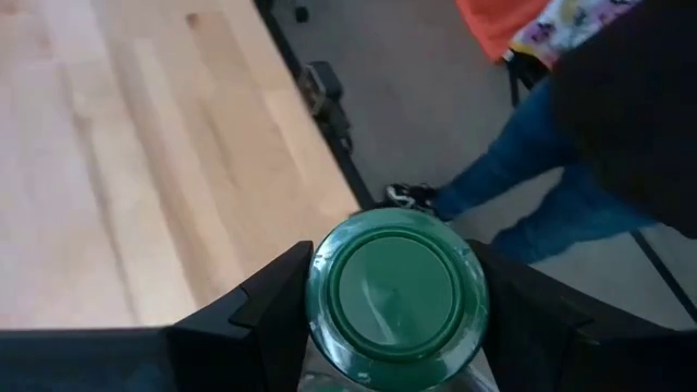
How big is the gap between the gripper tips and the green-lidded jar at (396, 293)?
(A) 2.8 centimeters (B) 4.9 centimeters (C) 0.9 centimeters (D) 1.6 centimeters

A

